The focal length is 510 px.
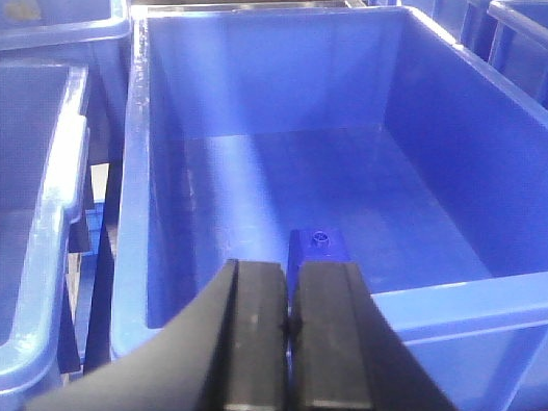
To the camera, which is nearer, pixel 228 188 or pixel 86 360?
pixel 86 360

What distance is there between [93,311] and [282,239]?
0.200 metres

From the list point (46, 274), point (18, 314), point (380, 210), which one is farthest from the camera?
point (380, 210)

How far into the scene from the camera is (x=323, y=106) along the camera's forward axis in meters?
0.708

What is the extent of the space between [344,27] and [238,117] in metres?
0.180

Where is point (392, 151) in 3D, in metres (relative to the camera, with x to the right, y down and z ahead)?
(0.160, -0.073, 0.691)

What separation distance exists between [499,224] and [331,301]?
444 millimetres

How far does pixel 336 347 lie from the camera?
0.282 ft

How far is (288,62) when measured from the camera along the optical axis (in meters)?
0.659

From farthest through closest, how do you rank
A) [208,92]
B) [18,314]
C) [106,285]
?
[208,92] > [106,285] > [18,314]

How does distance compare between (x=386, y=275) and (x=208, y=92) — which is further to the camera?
(x=208, y=92)

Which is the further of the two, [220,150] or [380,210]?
[220,150]

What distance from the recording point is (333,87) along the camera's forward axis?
2.272 ft

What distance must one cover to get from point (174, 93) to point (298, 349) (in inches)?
23.67

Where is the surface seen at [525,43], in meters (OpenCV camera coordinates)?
(0.301, -0.194, 0.611)

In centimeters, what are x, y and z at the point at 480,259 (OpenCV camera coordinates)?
(20.9, 5.4, 52.7)

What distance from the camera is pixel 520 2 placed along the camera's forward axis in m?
0.678

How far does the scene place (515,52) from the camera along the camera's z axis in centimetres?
63.3

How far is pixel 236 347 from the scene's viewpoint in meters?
0.092

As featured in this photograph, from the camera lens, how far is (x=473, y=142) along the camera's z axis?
52.4 centimetres

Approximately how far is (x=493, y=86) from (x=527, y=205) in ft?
0.389

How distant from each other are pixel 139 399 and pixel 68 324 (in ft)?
1.018

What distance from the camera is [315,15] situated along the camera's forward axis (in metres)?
0.629
